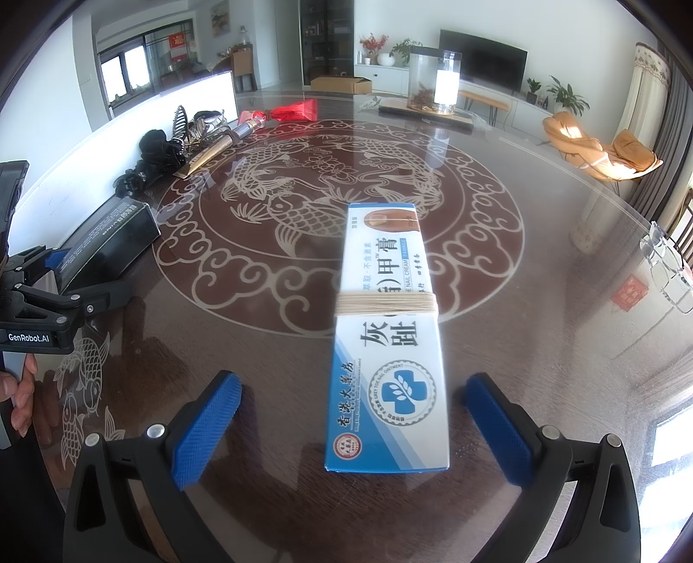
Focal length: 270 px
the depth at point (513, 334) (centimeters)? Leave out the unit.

12.6

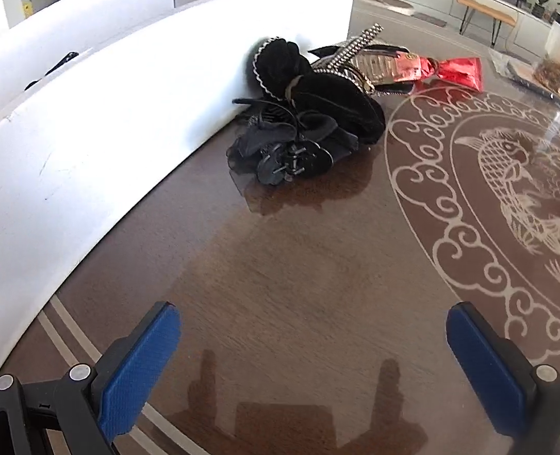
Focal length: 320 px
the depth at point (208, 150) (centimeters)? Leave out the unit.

21.7

